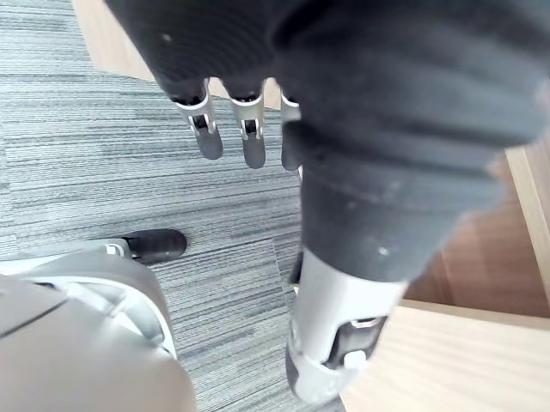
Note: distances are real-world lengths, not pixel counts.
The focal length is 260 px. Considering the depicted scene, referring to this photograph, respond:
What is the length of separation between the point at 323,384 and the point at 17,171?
2.096 feet

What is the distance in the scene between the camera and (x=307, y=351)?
6.7cm

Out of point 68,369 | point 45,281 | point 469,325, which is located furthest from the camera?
point 469,325

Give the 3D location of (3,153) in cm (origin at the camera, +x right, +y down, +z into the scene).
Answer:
(-50.0, -11.1, 45.8)

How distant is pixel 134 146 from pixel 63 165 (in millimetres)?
128

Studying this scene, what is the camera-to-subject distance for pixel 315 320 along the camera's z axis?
0.202 feet

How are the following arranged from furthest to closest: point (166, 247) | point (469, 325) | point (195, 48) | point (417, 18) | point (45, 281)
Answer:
point (166, 247) → point (469, 325) → point (45, 281) → point (195, 48) → point (417, 18)

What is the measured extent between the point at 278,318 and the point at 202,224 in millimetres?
280

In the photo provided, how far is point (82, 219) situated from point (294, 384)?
56.4cm

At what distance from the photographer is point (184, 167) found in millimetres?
580

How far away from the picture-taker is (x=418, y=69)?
0.038m

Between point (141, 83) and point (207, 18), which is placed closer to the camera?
point (207, 18)

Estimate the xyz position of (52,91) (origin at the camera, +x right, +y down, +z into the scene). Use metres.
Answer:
(-0.449, -0.243, 0.505)

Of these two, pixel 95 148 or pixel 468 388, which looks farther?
pixel 95 148

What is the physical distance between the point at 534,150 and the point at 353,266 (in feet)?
1.158

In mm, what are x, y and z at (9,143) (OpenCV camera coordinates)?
(-493, -130, 464)

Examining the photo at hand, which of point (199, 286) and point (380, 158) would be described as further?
point (199, 286)

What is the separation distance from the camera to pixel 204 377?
0.527 meters

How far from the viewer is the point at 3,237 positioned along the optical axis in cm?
43.7

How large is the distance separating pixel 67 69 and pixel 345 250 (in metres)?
0.717

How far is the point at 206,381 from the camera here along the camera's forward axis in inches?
20.74

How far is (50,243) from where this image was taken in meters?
0.463

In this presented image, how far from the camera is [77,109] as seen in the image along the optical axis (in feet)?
1.696
